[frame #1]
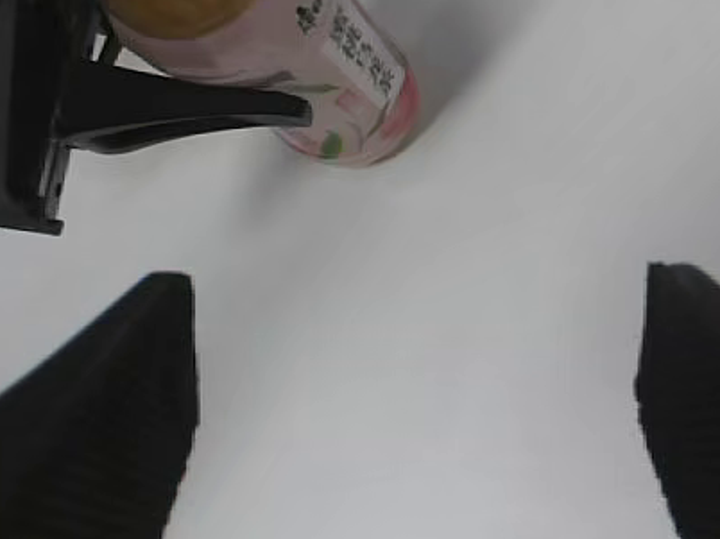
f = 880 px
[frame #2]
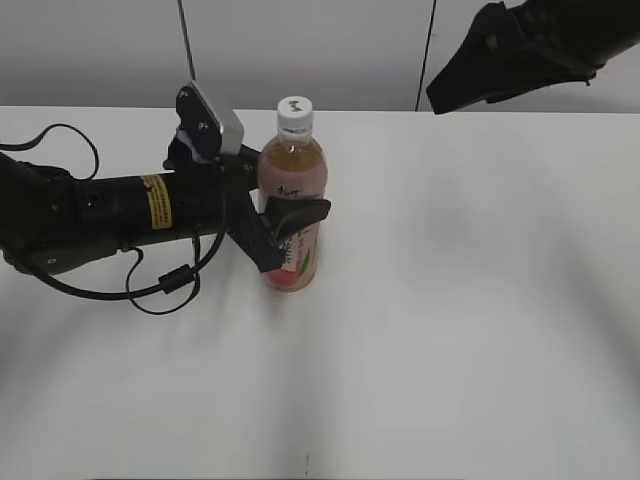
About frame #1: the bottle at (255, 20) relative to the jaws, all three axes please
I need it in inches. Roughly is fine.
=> 2 in to the left, 0 in up, 5 in forward
